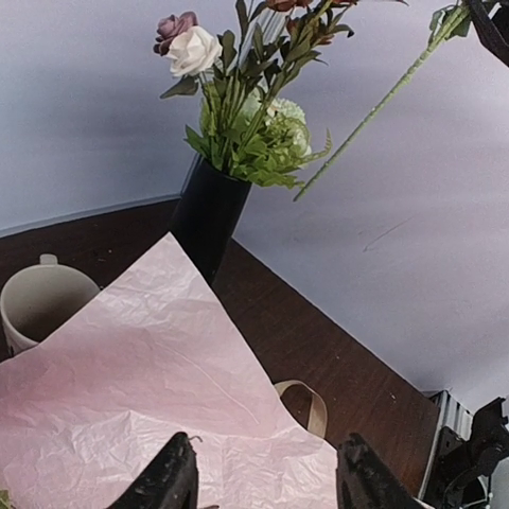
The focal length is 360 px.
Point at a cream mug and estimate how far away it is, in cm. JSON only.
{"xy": [42, 301], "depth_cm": 28.6}
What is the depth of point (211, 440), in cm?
35.8
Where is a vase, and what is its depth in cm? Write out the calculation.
Location: (205, 217)
Edge pixels: (175, 210), (232, 233)
Apparent size = √((232 − 175)² + (233 − 210)²) = 61 px
Actual size ≈ 8.3 cm
Depth = focal length × actual size / apparent size = 360 × 8.3 / 61 = 49.0 cm
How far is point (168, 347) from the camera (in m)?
0.281
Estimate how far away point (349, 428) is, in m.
0.469
